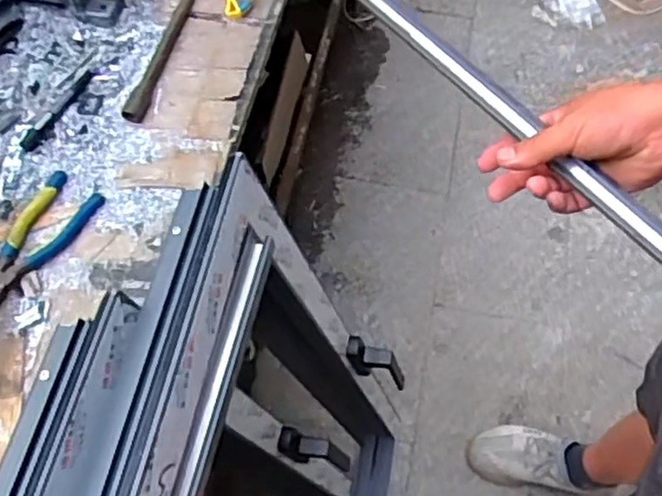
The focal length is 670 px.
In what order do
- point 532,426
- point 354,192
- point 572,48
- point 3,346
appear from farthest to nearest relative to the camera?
point 572,48 → point 354,192 → point 532,426 → point 3,346

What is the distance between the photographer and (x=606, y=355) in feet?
4.576

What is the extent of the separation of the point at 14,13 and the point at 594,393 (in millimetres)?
1234

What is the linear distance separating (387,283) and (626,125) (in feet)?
3.414

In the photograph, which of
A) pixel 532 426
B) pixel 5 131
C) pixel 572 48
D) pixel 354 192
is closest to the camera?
pixel 5 131

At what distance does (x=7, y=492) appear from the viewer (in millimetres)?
500

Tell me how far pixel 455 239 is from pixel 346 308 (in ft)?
0.997

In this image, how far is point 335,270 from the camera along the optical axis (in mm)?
1512

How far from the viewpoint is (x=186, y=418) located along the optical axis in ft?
1.638

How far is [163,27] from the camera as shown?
92.9 centimetres

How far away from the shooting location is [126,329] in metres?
0.530

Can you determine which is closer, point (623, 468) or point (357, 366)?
point (357, 366)

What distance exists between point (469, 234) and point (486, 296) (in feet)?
0.504

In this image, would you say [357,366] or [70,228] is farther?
[357,366]

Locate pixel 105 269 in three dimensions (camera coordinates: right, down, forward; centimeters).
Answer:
(-24.7, 2.3, 77.1)

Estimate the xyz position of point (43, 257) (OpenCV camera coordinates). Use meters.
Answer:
(-0.315, 0.009, 0.779)

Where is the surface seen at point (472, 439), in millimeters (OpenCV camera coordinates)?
(285, 383, 1327)

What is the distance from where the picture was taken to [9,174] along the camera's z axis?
84.1cm

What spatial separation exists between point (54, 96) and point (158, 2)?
7.73 inches

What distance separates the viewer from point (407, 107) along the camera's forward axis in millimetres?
1708

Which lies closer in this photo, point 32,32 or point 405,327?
point 32,32

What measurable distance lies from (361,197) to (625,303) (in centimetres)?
65.7

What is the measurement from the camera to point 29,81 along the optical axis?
35.47 inches
